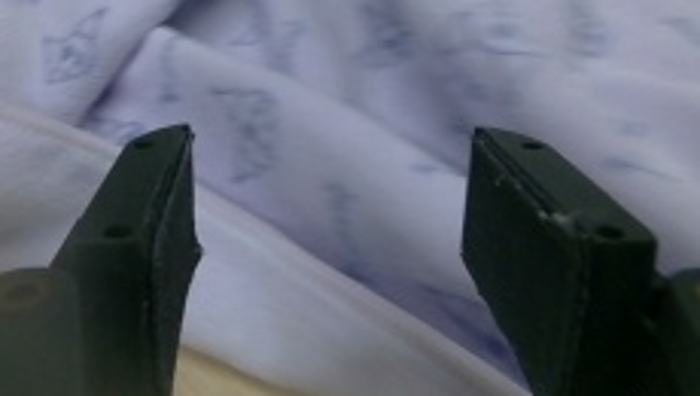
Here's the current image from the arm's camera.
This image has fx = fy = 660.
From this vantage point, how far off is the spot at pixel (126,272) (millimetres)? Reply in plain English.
The distance between the camera and the spot at pixel (126,272) comes out to 69 millimeters.

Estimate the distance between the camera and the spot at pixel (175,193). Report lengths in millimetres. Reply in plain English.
Measured from the camera, the spot at pixel (175,193) is 84 millimeters away.

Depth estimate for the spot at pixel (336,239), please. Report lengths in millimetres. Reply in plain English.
The spot at pixel (336,239) sits 180 millimeters from the camera.

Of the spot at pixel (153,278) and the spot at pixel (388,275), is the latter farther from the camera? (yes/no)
Yes.

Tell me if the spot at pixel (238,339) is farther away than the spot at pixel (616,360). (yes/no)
Yes.

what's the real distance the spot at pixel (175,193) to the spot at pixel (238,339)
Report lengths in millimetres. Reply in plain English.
The distance of the spot at pixel (175,193) from the spot at pixel (238,339) is about 104 millimeters.

